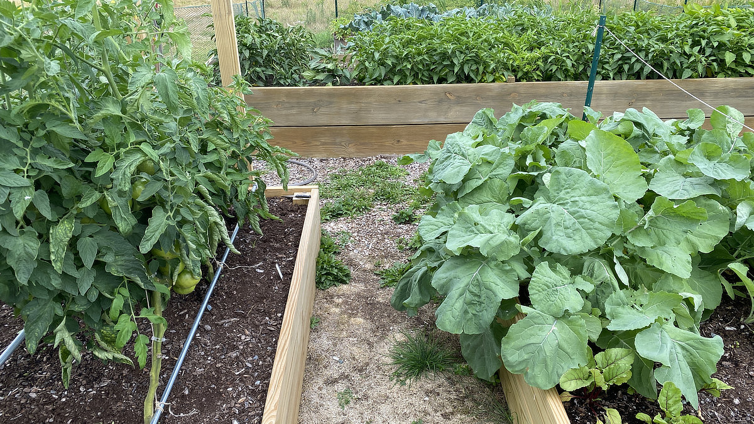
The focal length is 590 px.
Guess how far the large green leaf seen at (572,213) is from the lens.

The large green leaf seen at (572,213) sits 1.56 meters from the camera.

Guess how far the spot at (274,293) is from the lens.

The spot at (274,293) sits 1.84 meters from the camera.

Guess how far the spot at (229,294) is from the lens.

The spot at (229,294) sits 1.81 meters from the camera.

